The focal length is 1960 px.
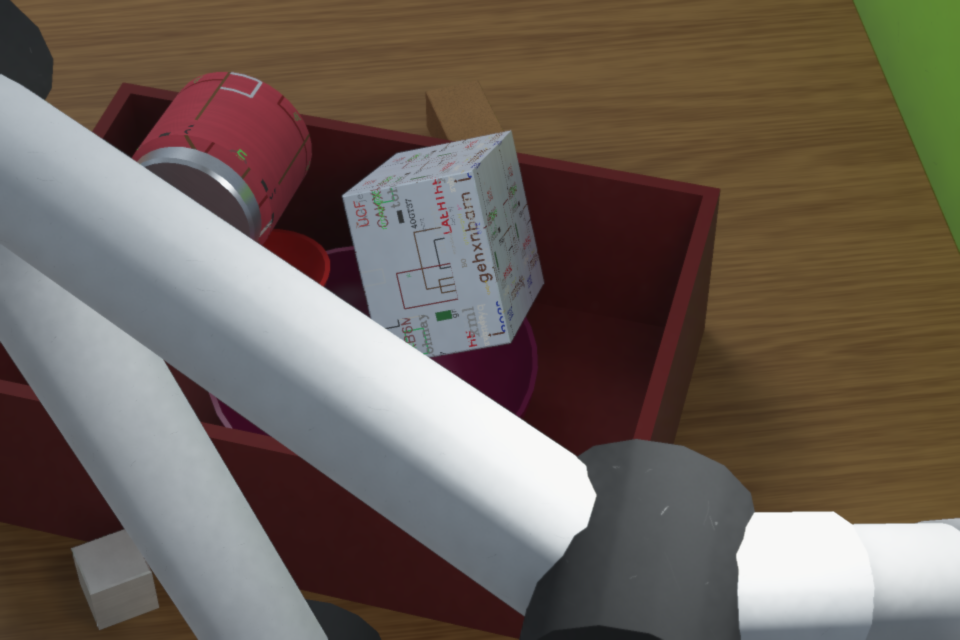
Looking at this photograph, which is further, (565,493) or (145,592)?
(145,592)

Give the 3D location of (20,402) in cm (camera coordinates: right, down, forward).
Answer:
(-24.6, 4.4, 104.8)

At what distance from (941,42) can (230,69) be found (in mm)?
534

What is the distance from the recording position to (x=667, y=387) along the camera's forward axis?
1.06m

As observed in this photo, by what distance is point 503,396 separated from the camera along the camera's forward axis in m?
1.17

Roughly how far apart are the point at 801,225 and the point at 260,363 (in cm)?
74.3

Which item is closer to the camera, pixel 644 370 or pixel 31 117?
pixel 31 117

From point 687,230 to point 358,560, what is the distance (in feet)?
0.94

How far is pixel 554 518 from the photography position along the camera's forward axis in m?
0.59

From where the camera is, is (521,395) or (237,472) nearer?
(237,472)

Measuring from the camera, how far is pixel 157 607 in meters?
1.09

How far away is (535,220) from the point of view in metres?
1.20

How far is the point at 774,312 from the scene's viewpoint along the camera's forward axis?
125.3 centimetres

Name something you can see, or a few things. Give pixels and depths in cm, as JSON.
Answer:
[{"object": "box", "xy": [447, 245], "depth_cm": 102.5}]

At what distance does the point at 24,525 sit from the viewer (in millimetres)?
1134

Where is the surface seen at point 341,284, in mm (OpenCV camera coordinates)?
(-86, -22, 1217)

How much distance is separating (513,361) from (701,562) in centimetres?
59.8

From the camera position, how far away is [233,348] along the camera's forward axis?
0.63m
